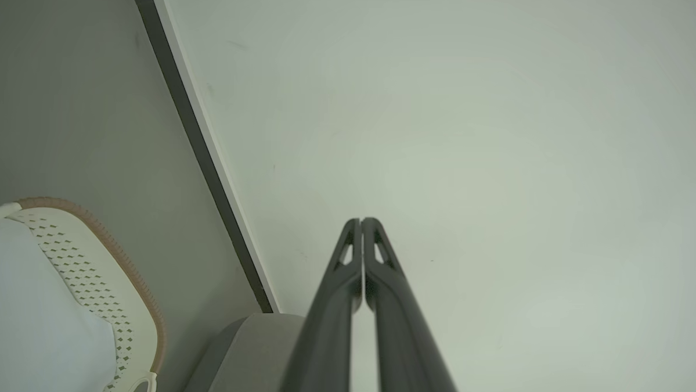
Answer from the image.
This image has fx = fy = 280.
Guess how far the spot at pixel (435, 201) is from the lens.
73.1 centimetres
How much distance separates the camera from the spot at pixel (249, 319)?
74.0 centimetres
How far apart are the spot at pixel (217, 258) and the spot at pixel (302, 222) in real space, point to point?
25.7 centimetres
